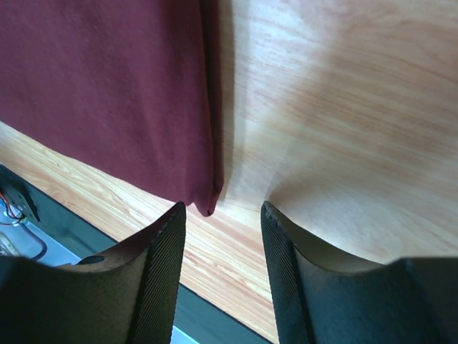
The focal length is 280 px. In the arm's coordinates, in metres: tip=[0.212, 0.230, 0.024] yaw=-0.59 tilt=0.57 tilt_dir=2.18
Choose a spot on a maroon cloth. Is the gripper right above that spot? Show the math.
Maroon cloth: pixel (110, 82)
Where the gripper would land: (236, 193)
Offset right in the picture ~ -0.064 m
Offset up in the picture ~ 0.058 m
Picture right, in the arm's axes = (cos(yaw), sin(yaw)) = (cos(-0.59), sin(-0.59)) = (0.831, -0.556)
Picture up, in the arm's axes = (-sin(yaw), cos(yaw)) = (0.556, 0.831)
Move = offset right * picture right + offset up * picture up = -0.064 * (0.831, -0.556) + 0.058 * (0.556, 0.831) = (-0.021, 0.084) m
New position = tip + move = (0.212, 0.230) + (-0.021, 0.084) = (0.191, 0.314) m
Length of the move = sqrt((-0.021)**2 + 0.084**2) = 0.087 m
Lined up (within 0.02 m)? 0.087 >= 0.02, so no
